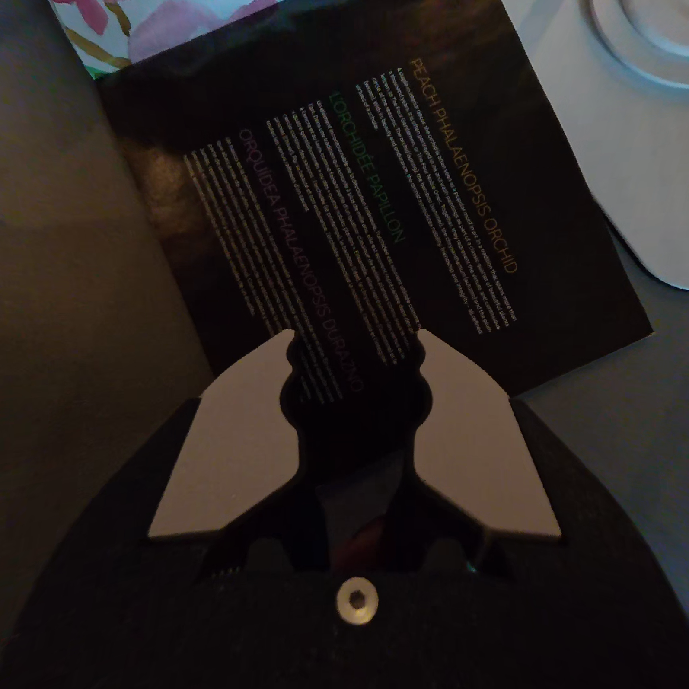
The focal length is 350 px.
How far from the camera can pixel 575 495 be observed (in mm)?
64

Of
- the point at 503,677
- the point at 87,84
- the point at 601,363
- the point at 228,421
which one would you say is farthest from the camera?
the point at 87,84

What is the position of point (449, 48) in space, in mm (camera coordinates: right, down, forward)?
(47, -128, 155)

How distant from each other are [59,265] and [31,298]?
17 millimetres

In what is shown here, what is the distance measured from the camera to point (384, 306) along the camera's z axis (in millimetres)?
145

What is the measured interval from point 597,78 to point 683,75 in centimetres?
3.3

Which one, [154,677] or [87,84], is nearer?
[154,677]

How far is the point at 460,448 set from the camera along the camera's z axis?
7.6 cm

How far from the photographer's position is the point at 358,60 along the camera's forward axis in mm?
156

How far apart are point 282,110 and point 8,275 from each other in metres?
0.13

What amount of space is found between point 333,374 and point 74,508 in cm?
11.5

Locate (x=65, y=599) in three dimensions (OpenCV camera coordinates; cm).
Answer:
(-4.2, 3.9, 5.3)

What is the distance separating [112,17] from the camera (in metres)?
0.15

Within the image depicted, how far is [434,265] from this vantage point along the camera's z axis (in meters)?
0.15

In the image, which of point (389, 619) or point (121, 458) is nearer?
point (389, 619)

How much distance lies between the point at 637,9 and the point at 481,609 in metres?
0.23

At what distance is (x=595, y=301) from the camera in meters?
0.14

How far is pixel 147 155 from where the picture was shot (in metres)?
0.16

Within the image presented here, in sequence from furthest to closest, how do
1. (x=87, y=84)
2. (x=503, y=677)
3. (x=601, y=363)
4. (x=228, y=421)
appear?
(x=87, y=84) > (x=601, y=363) > (x=228, y=421) > (x=503, y=677)

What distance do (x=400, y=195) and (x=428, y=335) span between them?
0.221ft

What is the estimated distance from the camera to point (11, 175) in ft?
0.52

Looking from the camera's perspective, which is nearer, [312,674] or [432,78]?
[312,674]

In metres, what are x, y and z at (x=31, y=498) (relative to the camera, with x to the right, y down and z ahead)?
(-0.123, 0.061, 0.142)
